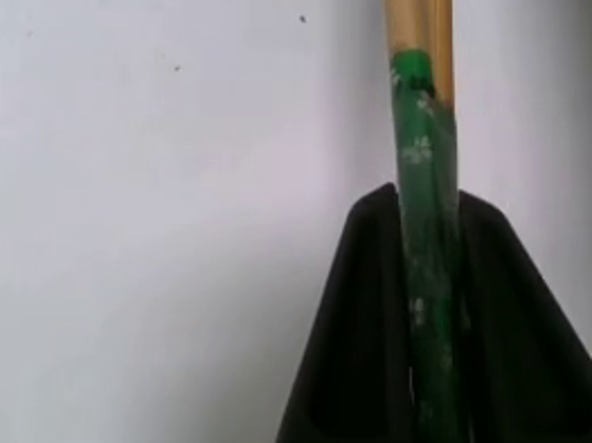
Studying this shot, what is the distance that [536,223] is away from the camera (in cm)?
23.2

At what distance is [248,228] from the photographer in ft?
0.674

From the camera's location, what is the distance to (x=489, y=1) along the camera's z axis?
23.3 centimetres

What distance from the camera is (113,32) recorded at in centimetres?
20.6

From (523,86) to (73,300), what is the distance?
15.1 cm

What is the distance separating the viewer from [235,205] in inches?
8.01

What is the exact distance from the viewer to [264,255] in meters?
0.208

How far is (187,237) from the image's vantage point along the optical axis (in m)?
0.200

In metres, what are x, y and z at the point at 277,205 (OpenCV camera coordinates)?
(-0.005, -0.004, 0.209)

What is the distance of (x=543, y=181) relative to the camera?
23.3cm

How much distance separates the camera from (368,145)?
218 millimetres

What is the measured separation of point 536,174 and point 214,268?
0.108 m

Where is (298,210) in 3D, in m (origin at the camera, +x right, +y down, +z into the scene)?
(0.001, -0.003, 0.211)

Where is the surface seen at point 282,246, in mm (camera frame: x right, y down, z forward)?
(-4, 7, 210)
